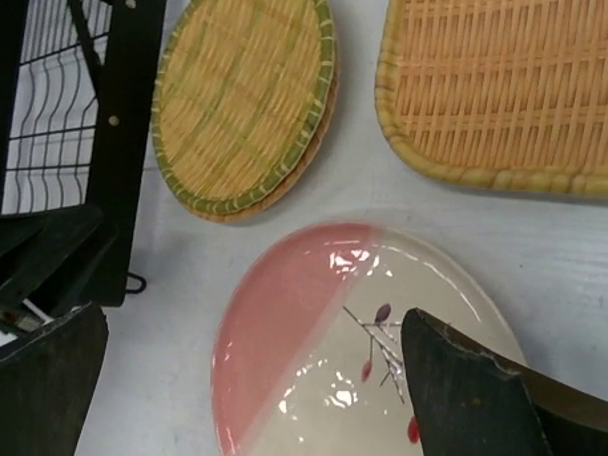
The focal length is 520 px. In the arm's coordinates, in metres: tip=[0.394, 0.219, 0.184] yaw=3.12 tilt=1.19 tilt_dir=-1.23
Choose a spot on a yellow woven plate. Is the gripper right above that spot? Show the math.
Yellow woven plate: pixel (538, 68)
Where the gripper would land: (461, 334)
Gap right in the picture ≈ 0.045 m
Gap up in the picture ≈ 0.127 m
Picture right, in the arm's axes = (cos(yaw), sin(yaw)) = (cos(3.12), sin(3.12)) = (-1.000, 0.022)
Picture up, in the arm's axes = (-sin(yaw), cos(yaw)) = (-0.022, -1.000)
Move = gap right * picture right + gap up * picture up = 0.045 * (-1.000, 0.022) + 0.127 * (-0.022, -1.000) = (-0.048, -0.126) m
Target = tip + move = (0.394, 0.219) + (-0.048, -0.126) = (0.346, 0.093) m
Distance to move = sqrt((-0.048)^2 + (-0.126)^2) = 0.135 m
Lined up (within 0.02 m)? 0.135 >= 0.02, so no
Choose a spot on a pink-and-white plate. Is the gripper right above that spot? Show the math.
Pink-and-white plate: pixel (317, 427)
Where the gripper would land: (461, 334)
Gap right in the picture ≈ -0.088 m
Gap up in the picture ≈ -0.053 m
Picture right, in the arm's axes = (cos(yaw), sin(yaw)) = (cos(3.12), sin(3.12)) = (-1.000, 0.022)
Picture up, in the arm's axes = (-sin(yaw), cos(yaw)) = (-0.022, -1.000)
Move = gap right * picture right + gap up * picture up = -0.088 * (-1.000, 0.022) + (-0.053) * (-0.022, -1.000) = (0.089, 0.051) m
Target = tip + move = (0.394, 0.219) + (0.089, 0.051) = (0.483, 0.270) m
Distance to move = sqrt(0.089^2 + 0.051^2) = 0.103 m
Lined up (within 0.02 m)? 0.103 >= 0.02, so no
